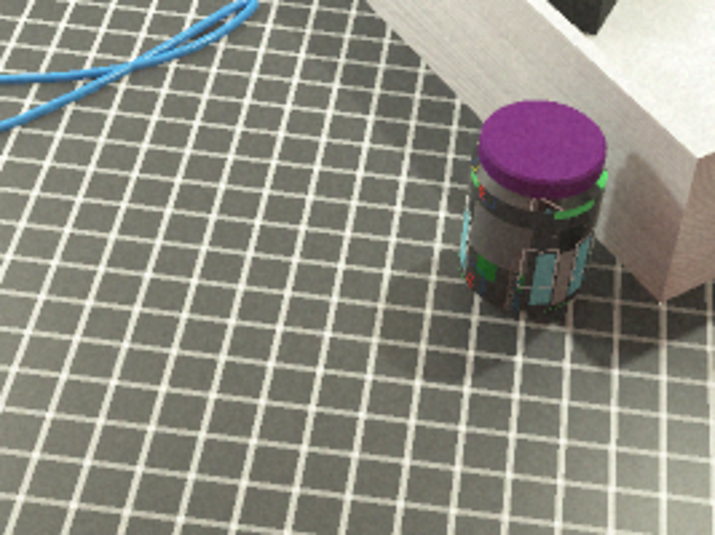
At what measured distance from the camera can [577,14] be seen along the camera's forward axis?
1162mm

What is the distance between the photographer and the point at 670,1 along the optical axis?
1.203 metres

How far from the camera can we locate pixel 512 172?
2.969 ft

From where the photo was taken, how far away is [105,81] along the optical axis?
43.43 inches

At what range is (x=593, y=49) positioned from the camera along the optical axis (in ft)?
3.178

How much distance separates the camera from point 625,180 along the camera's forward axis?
38.42 inches

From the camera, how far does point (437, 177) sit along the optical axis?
3.477 ft

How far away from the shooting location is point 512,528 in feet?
2.857
